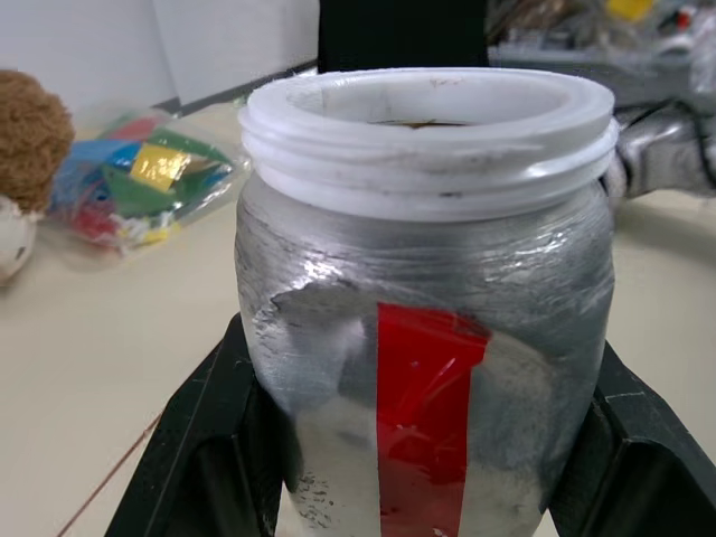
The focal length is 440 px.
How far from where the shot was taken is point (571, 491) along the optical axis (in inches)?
2.58

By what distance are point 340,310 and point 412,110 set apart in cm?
4.0

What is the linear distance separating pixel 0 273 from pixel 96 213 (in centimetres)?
10.8

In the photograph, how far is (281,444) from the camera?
6.8 cm

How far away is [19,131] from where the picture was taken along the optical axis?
9.96 inches

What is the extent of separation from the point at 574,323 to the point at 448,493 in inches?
1.15

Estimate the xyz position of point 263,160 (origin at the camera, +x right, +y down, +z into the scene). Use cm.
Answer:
(-1.2, -1.4, 5.4)

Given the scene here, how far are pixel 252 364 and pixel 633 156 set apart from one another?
1.123 feet

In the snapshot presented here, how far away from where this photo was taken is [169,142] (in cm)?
40.5

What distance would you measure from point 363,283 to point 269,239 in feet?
0.045

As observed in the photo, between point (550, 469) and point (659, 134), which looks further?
point (659, 134)

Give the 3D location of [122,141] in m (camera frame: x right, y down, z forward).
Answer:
(-0.207, -0.113, 0.384)

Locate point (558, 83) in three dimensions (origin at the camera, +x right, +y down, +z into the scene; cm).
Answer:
(3.0, -2.8, 6.5)

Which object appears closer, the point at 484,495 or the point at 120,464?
the point at 484,495

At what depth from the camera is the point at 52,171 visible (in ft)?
0.877

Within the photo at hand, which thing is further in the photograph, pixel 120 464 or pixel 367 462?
pixel 120 464

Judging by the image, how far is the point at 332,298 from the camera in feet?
0.178

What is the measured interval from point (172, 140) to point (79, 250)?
12.9 centimetres

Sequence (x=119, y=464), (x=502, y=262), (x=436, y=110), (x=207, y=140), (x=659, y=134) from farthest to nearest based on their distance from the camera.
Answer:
(x=207, y=140), (x=659, y=134), (x=119, y=464), (x=436, y=110), (x=502, y=262)

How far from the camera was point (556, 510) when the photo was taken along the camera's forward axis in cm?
6.8

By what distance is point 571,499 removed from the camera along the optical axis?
2.58 inches

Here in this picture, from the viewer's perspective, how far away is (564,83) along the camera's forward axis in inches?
2.54

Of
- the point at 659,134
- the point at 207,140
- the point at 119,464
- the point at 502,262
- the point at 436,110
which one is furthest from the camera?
the point at 207,140
